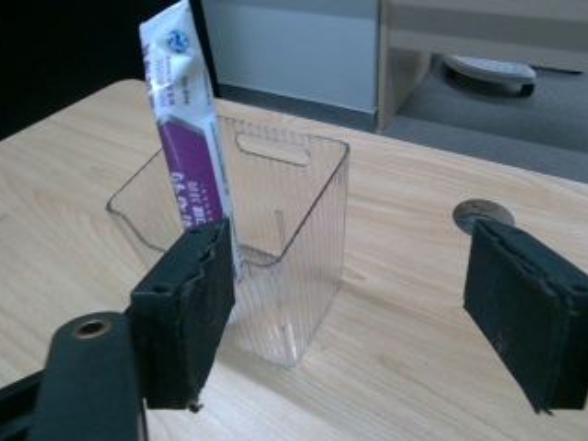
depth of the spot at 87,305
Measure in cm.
31.2cm
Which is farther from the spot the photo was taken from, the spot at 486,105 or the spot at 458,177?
the spot at 486,105
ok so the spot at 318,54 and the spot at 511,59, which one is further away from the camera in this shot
the spot at 318,54
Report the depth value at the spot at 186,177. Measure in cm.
24.0cm
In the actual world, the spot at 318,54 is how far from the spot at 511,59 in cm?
65.6cm
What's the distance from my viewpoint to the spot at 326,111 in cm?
162.2cm
